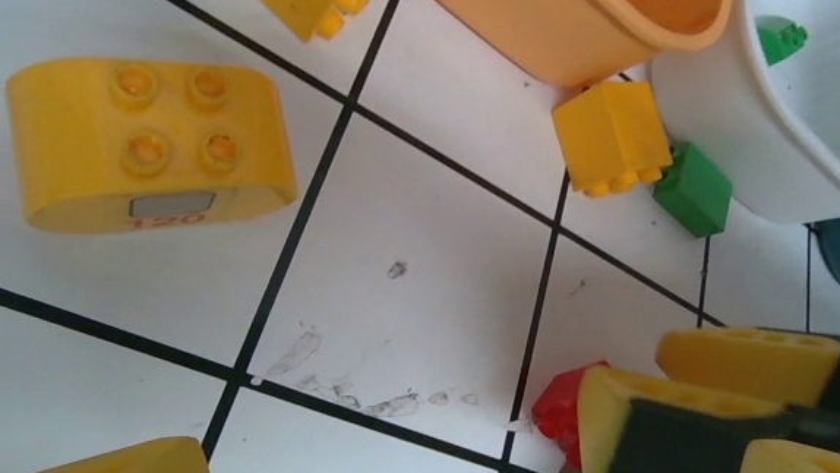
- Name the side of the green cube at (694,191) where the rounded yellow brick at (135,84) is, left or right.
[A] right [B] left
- [B]
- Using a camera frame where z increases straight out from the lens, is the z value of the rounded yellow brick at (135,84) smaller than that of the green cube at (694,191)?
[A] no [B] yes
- [B]
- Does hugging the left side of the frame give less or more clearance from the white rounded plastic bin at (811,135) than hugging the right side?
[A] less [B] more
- [B]
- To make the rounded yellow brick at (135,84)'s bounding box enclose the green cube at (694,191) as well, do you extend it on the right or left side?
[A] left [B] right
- [B]
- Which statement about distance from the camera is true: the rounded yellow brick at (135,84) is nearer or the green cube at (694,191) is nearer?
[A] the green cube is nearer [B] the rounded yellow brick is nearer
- [B]
